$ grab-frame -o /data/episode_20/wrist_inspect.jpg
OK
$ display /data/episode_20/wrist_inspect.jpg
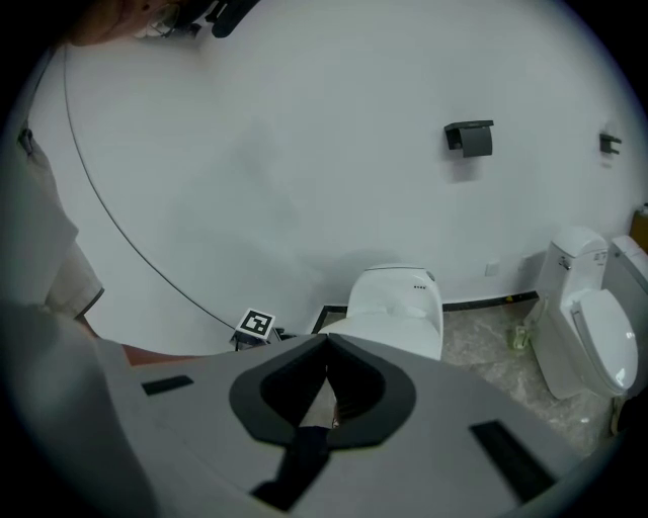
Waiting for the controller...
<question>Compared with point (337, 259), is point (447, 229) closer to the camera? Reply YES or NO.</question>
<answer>YES.</answer>
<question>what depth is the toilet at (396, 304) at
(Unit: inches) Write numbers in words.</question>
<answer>Twenty-four inches.</answer>
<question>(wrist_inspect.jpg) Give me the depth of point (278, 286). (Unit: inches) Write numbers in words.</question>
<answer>Thirty-seven inches.</answer>
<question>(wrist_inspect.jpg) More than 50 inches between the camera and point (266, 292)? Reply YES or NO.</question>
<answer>NO.</answer>
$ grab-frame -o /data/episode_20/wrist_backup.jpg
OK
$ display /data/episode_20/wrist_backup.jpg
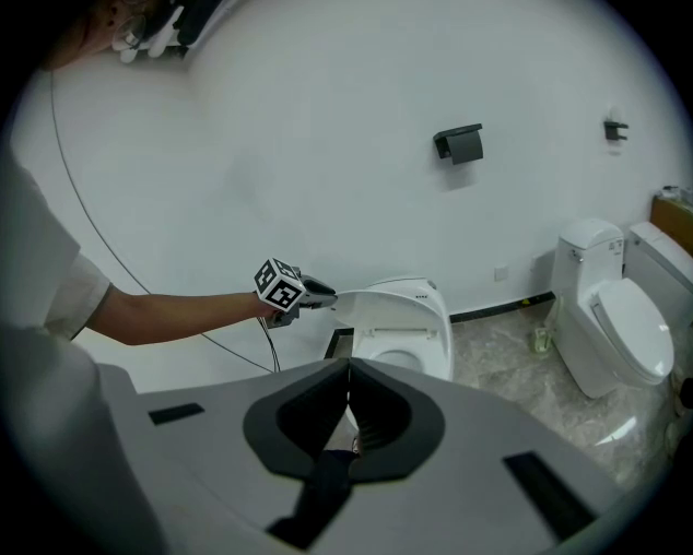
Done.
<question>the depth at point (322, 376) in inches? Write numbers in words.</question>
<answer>Three inches.</answer>
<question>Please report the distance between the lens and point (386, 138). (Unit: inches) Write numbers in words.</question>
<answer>Twenty-two inches.</answer>
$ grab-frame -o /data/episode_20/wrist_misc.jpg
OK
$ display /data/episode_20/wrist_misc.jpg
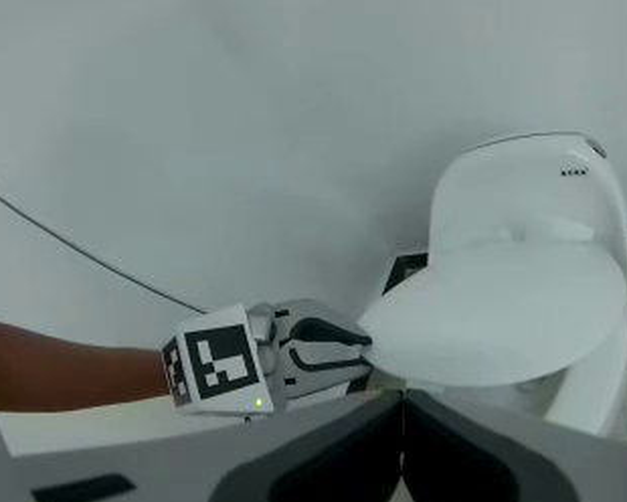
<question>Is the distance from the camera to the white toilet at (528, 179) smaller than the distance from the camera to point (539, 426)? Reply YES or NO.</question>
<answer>NO.</answer>
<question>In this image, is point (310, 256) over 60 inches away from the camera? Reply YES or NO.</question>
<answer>NO.</answer>
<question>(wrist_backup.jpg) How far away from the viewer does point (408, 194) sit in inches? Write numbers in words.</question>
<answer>Twenty-six inches.</answer>
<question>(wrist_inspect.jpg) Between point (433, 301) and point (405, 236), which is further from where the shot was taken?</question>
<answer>Point (405, 236).</answer>
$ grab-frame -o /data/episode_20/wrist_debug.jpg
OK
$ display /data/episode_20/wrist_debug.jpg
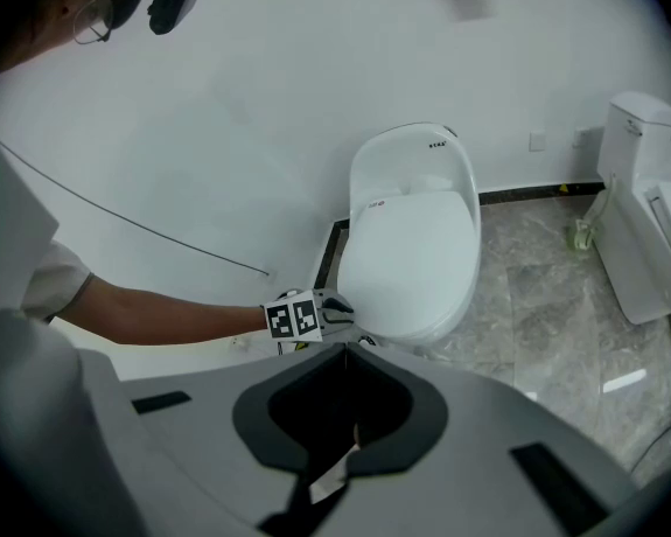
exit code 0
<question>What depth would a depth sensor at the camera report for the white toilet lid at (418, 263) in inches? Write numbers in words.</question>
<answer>Sixteen inches.</answer>
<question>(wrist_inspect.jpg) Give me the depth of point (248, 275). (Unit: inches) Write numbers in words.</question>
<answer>Thirty-one inches.</answer>
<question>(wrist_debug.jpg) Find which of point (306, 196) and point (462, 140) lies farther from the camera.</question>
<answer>Point (306, 196).</answer>
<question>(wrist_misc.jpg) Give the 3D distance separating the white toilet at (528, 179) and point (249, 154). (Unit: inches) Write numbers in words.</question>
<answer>Thirty inches.</answer>
